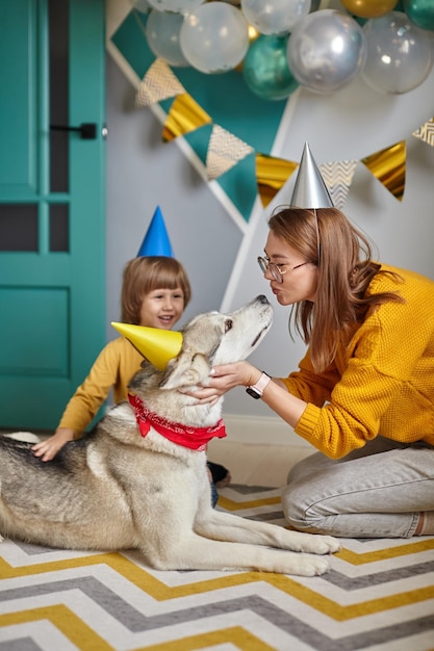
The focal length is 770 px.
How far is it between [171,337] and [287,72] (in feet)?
5.49

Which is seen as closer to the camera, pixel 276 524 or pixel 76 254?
pixel 276 524

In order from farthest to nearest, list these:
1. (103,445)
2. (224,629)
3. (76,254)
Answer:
1. (76,254)
2. (103,445)
3. (224,629)

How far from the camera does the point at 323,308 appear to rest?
7.47 feet

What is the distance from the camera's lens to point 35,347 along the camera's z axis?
12.7 feet

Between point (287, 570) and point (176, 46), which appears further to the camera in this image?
point (176, 46)

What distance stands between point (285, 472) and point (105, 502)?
1.22 meters

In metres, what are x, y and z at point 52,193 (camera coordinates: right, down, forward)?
(-0.81, -0.65, 3.81)

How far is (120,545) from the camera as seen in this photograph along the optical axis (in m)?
2.27

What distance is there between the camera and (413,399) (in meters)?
2.36

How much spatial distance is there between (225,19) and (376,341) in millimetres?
1692

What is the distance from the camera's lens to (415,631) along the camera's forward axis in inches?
69.3

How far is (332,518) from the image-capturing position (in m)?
2.43

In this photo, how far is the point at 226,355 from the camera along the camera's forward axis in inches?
86.3

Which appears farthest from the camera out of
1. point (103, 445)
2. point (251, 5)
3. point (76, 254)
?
point (76, 254)

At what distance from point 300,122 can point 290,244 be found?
152cm

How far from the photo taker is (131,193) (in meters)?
3.88

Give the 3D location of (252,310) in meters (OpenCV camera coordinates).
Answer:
(0.10, -0.04, 2.28)

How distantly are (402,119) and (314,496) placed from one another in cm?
191

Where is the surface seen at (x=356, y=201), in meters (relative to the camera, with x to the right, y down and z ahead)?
(0.65, -0.58, 3.59)

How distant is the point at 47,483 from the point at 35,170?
2.01 metres

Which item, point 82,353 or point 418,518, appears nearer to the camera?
point 418,518

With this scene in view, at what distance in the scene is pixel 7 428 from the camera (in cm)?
396
